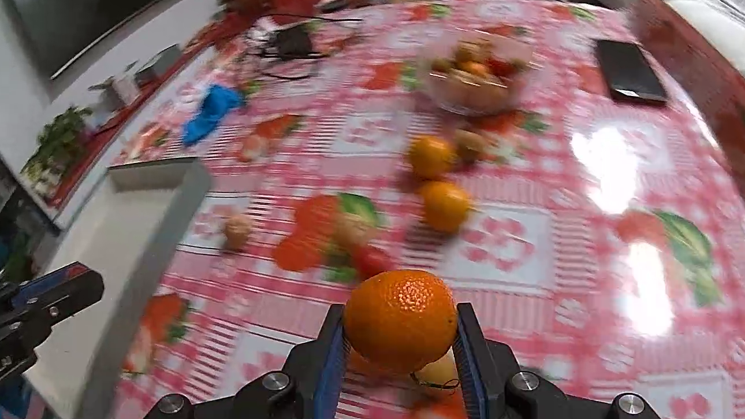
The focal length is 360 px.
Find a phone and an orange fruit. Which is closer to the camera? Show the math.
Phone: pixel (629, 78), depth ≈ 32.1 cm
Orange fruit: pixel (398, 318), depth ≈ 10.0 cm
Depths: 10.0 < 32.1
Closer: orange fruit
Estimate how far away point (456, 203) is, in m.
0.23
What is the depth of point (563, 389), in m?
0.16
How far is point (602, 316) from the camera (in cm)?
18.4
